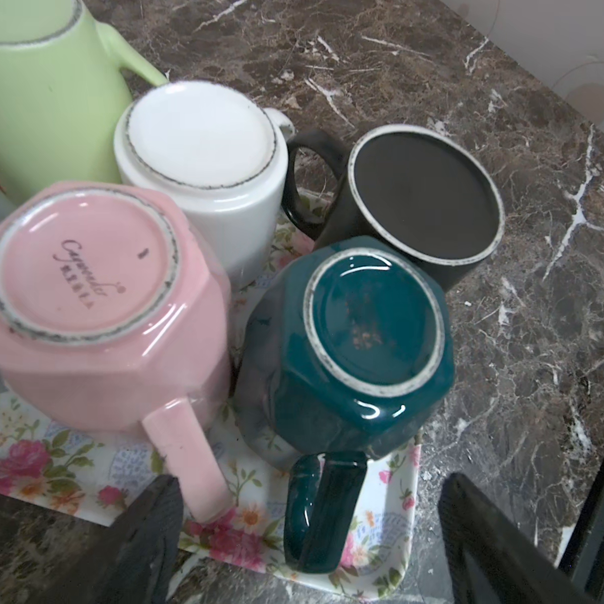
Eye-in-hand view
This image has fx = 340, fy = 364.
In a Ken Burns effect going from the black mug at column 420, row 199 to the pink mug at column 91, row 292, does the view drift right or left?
Left
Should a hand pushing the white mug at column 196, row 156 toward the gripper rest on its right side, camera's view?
No
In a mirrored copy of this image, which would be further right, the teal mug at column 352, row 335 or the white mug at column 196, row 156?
The white mug
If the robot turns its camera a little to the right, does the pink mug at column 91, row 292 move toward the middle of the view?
No
